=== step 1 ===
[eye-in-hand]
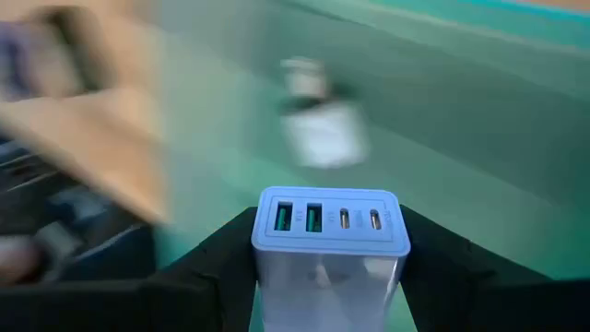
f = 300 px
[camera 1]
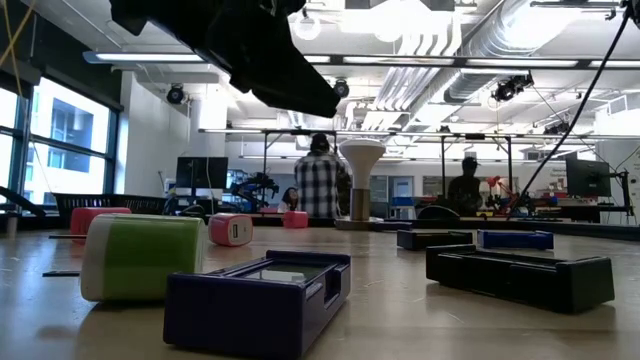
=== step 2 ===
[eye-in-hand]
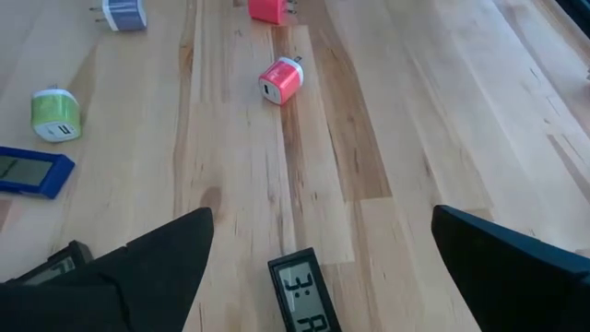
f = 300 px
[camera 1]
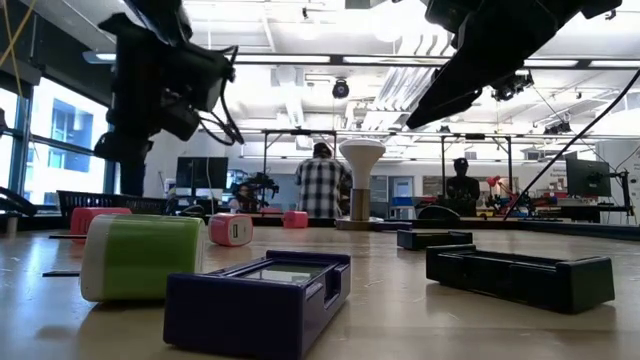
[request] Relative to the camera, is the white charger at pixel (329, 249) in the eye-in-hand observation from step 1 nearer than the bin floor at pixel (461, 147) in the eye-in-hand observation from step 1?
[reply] yes
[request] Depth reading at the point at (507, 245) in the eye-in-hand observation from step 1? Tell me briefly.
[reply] Looks like 158 mm.
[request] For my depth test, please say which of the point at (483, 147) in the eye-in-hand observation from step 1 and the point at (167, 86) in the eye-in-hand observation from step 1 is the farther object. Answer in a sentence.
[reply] My answer is the point at (167, 86) in the eye-in-hand observation from step 1.
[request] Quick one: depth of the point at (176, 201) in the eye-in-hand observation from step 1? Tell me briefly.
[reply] About 286 mm.
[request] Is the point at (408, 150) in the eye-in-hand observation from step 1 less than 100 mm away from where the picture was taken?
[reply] no
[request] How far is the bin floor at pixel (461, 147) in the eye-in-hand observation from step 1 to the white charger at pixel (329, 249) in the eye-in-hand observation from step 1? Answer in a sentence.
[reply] That's roughly 100 mm.
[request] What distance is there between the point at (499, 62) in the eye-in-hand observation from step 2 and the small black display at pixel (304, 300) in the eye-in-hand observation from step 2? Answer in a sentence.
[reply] It comes to 349 mm.
